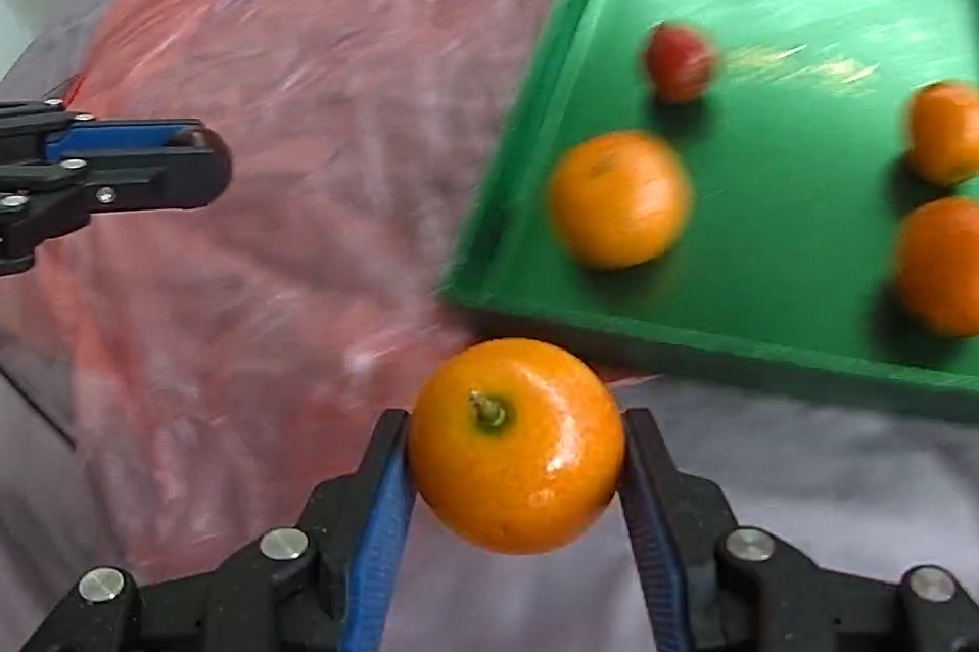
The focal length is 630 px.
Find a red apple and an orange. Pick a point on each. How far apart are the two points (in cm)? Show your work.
Red apple: at (678, 57), depth ≈ 23.3 cm
Orange: at (513, 426), depth ≈ 10.0 cm
Difference across the image ≈ 12.5 cm
Depth difference = 23.3 - 10.0 = 13.3 cm
Straight-line distance = √(difference across the image² + depth difference²) = √(12.5² + 13.3²) = 18.3 cm
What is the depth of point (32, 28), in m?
1.286
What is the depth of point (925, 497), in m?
0.149
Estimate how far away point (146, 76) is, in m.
0.405
